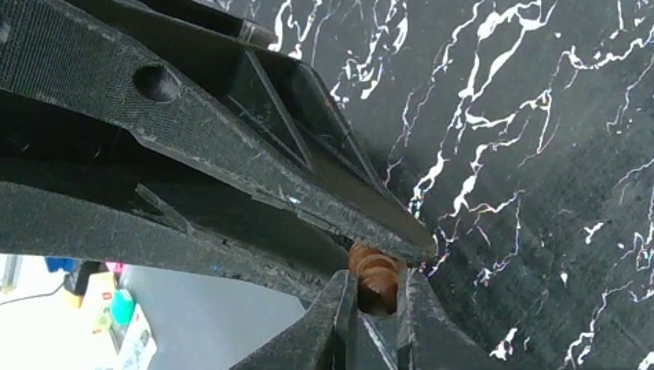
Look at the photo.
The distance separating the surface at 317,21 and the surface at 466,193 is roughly 9.6 in.
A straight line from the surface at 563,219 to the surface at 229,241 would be 10.3 in long.
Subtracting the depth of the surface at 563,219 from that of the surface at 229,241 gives -7.8 in.
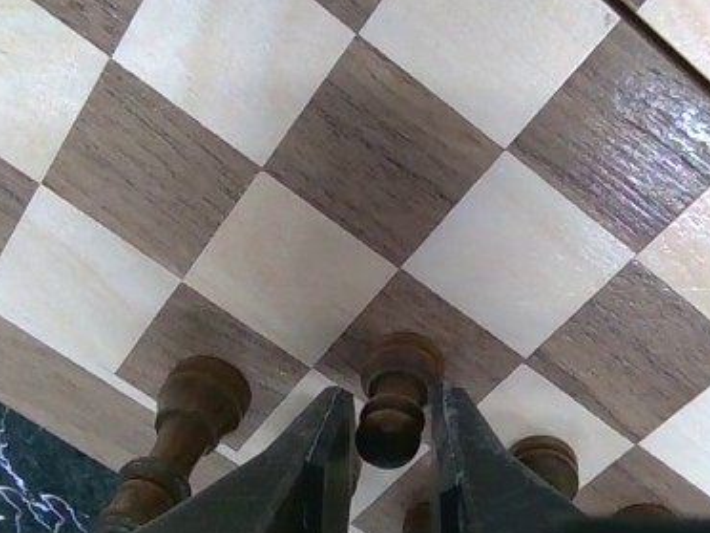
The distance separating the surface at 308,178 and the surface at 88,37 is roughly 1.7 in.
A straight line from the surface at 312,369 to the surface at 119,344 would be 1.6 in long.
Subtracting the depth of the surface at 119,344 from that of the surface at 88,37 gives -1.2 in.
